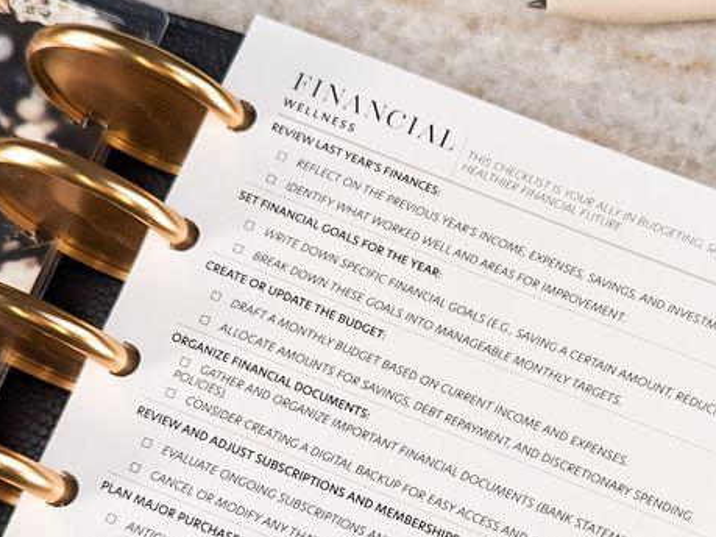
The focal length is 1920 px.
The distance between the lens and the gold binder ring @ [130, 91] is 32 centimetres.
